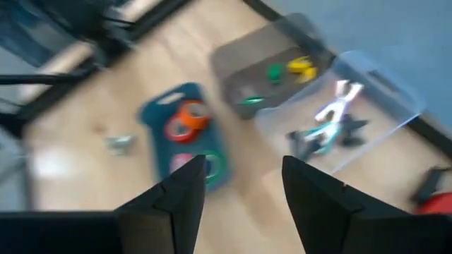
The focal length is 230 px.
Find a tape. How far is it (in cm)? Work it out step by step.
Pixel: (193, 111)
Endpoints: (179, 115), (208, 115)
Span in the image = 208 − 179 = 29 px
Actual span ≈ 5.8 cm
Depth = focal length × actual span / span in the image = 230 × 5.8 / 29 = 46.0 cm
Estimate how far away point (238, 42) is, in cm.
47.1
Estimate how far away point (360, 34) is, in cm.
141.9
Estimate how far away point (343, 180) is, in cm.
36.6
